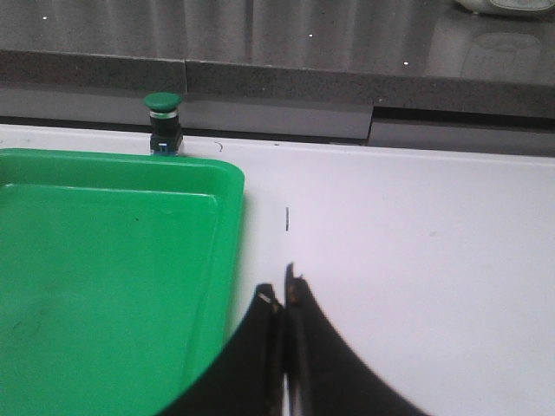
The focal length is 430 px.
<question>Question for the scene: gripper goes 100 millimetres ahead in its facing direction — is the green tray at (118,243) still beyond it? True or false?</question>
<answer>True</answer>
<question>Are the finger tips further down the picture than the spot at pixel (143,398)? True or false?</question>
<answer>False.</answer>
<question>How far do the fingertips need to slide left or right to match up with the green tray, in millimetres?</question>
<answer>Maybe 135 millimetres to the left.</answer>
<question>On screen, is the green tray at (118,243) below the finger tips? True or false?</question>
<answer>False.</answer>
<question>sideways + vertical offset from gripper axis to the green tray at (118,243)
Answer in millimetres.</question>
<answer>The gripper should go 135 millimetres to the left and 90 millimetres down.</answer>
